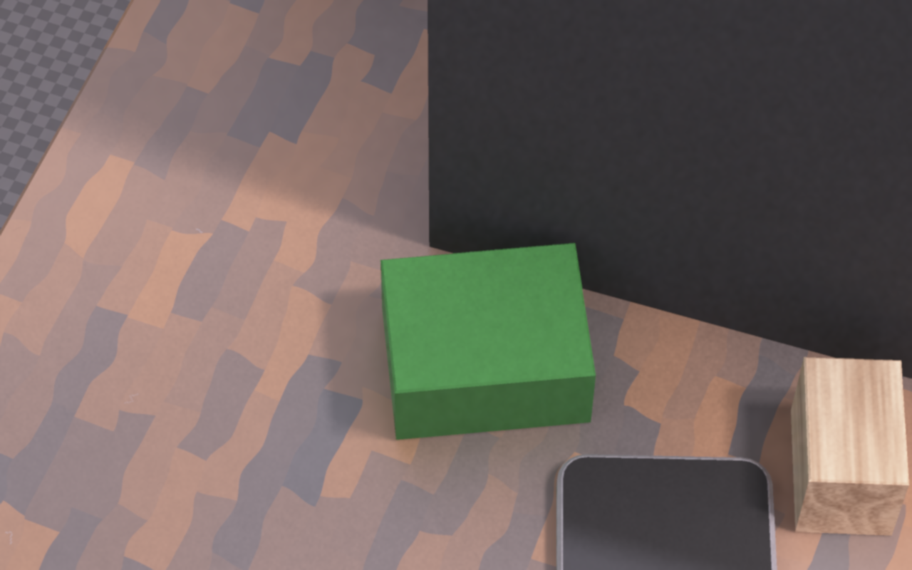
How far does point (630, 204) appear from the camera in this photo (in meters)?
0.869

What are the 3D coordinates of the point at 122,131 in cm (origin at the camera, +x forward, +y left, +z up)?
(96.1, 12.9, 5.9)

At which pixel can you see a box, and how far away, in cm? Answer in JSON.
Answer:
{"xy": [486, 341], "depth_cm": 87.1}

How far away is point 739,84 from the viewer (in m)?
0.794

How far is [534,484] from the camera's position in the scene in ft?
2.887

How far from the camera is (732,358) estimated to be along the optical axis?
35.76 inches

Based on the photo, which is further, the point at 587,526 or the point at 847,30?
the point at 587,526

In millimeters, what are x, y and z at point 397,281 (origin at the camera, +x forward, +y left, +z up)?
(883, 21, 1)

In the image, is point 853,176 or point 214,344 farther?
point 214,344

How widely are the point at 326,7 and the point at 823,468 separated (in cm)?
29.1

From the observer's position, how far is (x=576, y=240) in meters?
0.898

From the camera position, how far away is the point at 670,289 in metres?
0.906

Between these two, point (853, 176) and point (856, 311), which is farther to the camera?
point (856, 311)

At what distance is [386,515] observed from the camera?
0.873m

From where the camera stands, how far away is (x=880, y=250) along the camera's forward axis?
2.771 ft

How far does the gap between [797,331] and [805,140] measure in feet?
0.375

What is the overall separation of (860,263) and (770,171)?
5.4 cm

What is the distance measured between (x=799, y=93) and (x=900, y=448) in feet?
0.444
